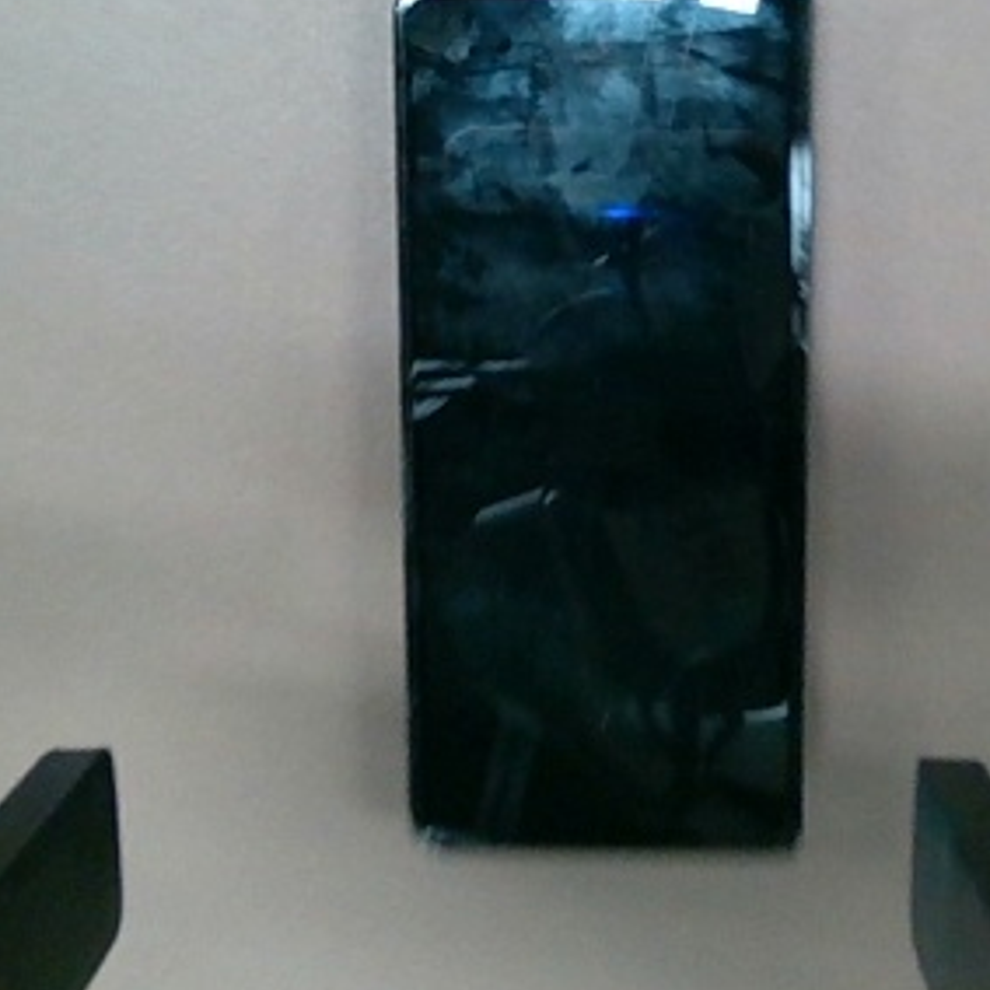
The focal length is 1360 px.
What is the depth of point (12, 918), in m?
0.123
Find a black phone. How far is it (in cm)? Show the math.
Location: (603, 127)
Edge pixels: (404, 409), (802, 409)
Size in the image = 802 − 404 = 398 px
Real size ≈ 6.8 cm
Distance from the camera = focal length × real size ÷ size in the image = 1360 × 6.8 ÷ 398 = 23.2 cm
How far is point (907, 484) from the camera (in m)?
0.250
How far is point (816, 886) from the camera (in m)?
0.260
